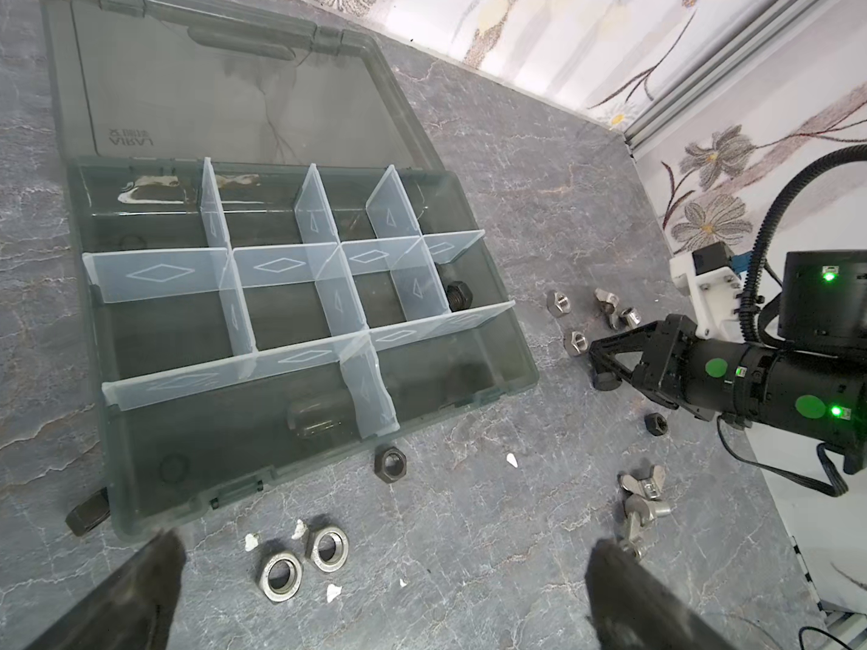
<question>If your eyes travel up the frame, which of the silver nut at (331,534) or the lid is the final one they meet?</question>
<answer>The lid</answer>
<question>Which piece, left or right, would the lid land in if the picture were sliced top to bottom at a point between the lid and the silver nut at (331,534)?</question>
<answer>Left</answer>
<question>To slip past the lid without contact, should the gripper travel along the left or right part of the frame?</question>
<answer>Right</answer>
